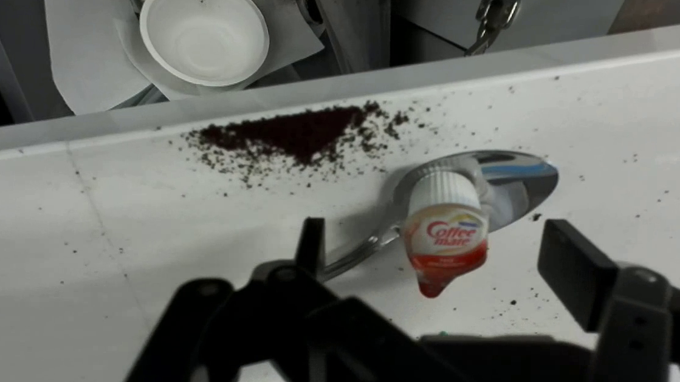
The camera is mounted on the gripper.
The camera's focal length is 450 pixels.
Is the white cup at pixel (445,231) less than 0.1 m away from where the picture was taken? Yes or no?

no

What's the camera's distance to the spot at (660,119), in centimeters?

around 18.1 cm

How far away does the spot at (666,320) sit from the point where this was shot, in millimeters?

around 91 mm

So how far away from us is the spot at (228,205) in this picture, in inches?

around 7.2 in

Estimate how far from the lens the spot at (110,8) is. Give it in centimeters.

around 57.9 cm

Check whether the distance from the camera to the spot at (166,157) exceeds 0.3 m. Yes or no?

no

